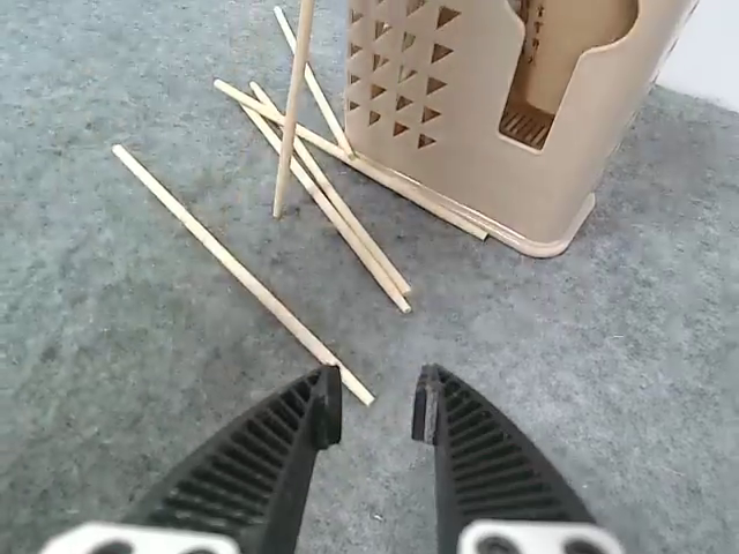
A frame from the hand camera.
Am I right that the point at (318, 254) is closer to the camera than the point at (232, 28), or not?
yep
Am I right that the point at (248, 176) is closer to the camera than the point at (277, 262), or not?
nope
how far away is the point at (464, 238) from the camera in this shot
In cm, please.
27.1
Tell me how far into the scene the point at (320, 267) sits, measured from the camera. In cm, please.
24.9
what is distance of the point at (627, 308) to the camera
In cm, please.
24.9
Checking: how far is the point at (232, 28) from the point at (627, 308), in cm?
33.5
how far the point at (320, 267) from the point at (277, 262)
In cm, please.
2.0
